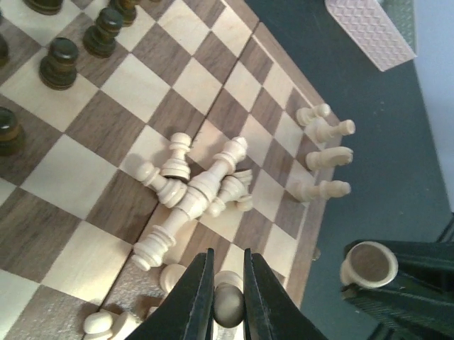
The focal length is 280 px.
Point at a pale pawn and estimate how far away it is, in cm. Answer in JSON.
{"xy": [336, 156], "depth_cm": 22.6}
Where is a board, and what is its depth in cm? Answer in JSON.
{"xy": [201, 71], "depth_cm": 18.8}
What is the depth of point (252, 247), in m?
0.194
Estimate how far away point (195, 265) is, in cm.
7.9
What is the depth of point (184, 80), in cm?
17.8
